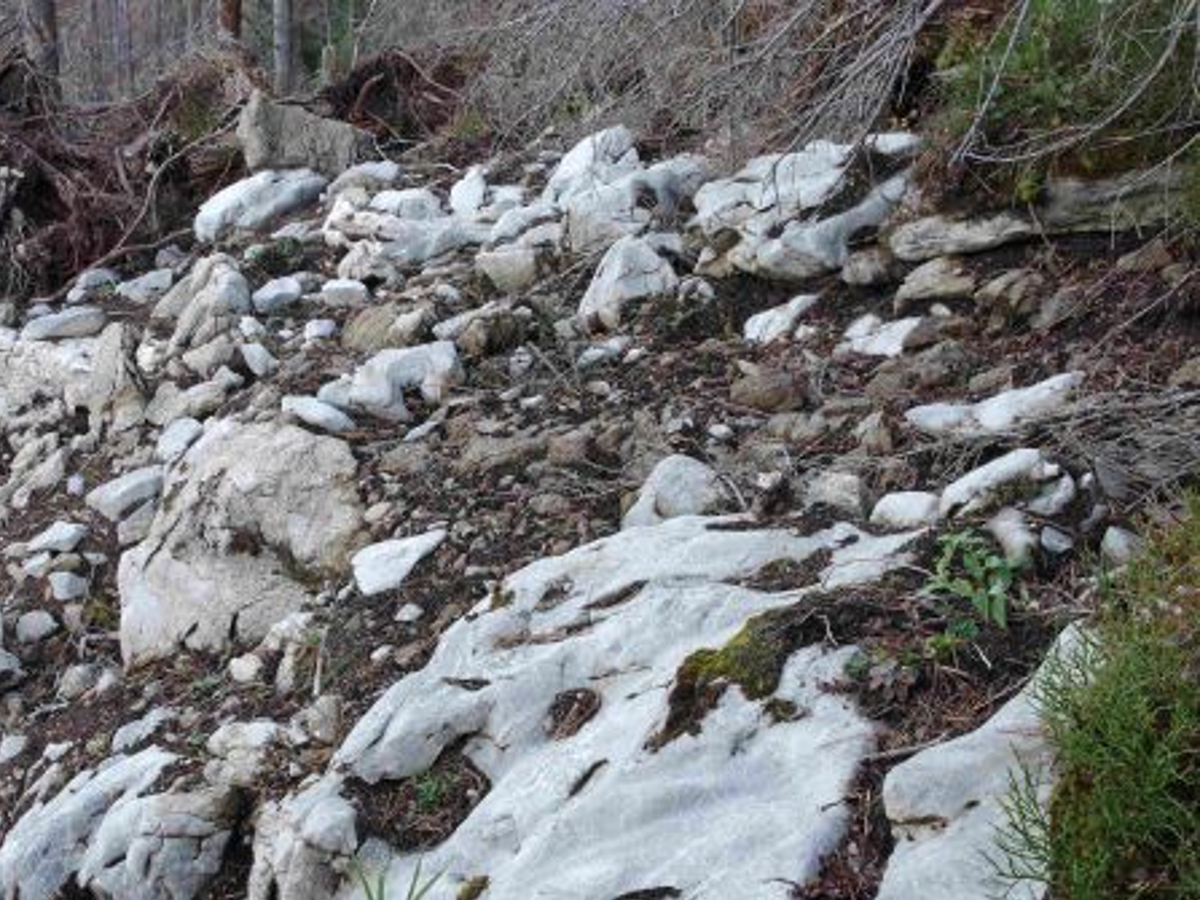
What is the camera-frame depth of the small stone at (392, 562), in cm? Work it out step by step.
Edge pixels: (350, 567), (446, 537)
True size across the line of sight ≈ 29.2 cm
Apparent size = √((446 - 350)² + (567 - 537)²) = 101 px
Focal length ≈ 1420 px
Depth = focal length · true size / apparent size = 1420 · 29.2 / 101 = 410.5 cm
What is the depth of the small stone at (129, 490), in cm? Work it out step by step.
Edge pixels: (89, 508), (163, 470)
True size across the line of sight ≈ 31.0 cm
Apparent size = √((163 - 89)² + (508 - 470)²) = 83 px
Depth = focal length · true size / apparent size = 1420 · 31.0 / 83 = 530.4 cm
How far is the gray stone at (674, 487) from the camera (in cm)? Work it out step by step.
Edge pixels: (622, 517), (726, 498)
True size across the line of sight ≈ 29.0 cm
Apparent size = √((726 - 622)² + (517 - 498)²) = 106 px
Depth = focal length · true size / apparent size = 1420 · 29.0 / 106 = 388.5 cm
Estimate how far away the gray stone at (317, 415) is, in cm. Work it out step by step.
Edge pixels: (283, 397), (351, 430)
True size across the line of sight ≈ 26.0 cm
Apparent size = √((351 - 283)² + (430 - 397)²) = 76 px
Depth = focal length · true size / apparent size = 1420 · 26.0 / 76 = 485.8 cm
